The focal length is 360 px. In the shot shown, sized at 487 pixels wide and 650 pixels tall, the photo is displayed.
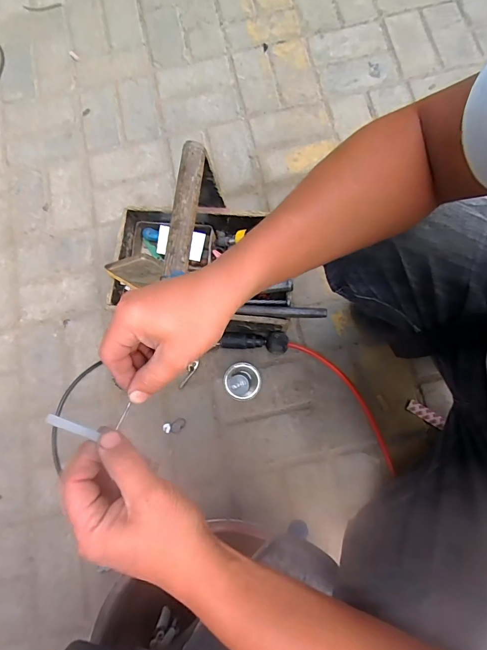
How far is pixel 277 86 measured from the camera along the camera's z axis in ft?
2.926

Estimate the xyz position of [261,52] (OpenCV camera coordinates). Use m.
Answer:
(0.045, -0.703, 0.925)

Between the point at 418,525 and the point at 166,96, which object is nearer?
the point at 418,525

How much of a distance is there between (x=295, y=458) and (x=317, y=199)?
0.553 meters

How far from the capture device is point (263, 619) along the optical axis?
238 millimetres

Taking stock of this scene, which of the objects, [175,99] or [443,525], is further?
[175,99]

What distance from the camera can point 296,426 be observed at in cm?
71.6

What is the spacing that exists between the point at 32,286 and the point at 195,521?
0.755m

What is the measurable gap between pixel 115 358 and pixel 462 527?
0.343 meters

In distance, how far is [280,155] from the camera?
84.9cm

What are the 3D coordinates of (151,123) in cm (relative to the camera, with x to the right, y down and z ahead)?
(-23.0, -50.2, 89.3)

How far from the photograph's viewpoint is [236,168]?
85.0cm

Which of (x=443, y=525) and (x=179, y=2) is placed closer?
(x=443, y=525)

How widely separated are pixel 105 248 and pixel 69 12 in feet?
2.433

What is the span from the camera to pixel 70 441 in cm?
72.2

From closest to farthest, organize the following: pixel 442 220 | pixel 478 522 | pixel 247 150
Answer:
1. pixel 478 522
2. pixel 442 220
3. pixel 247 150

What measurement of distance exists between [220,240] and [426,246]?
45.7 cm

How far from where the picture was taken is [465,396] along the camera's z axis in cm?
41.0

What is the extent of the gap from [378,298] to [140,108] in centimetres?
82.2

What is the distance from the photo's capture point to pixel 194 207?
0.530m

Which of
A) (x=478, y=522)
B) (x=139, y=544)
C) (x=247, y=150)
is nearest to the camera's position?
(x=139, y=544)

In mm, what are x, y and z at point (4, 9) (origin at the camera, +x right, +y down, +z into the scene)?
(-672, -885, 1006)

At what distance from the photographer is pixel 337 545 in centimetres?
65.5
